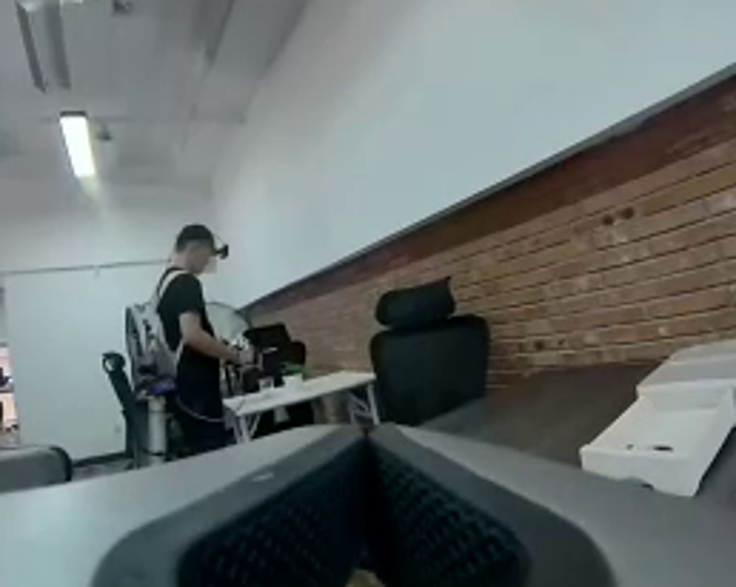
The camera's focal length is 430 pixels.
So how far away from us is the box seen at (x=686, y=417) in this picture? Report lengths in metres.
0.688
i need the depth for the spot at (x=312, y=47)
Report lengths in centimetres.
248.8
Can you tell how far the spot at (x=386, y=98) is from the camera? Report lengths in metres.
1.907
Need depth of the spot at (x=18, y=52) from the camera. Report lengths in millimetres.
2556
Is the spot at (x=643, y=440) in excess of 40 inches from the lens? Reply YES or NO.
NO
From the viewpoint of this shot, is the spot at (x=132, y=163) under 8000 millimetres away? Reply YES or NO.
YES
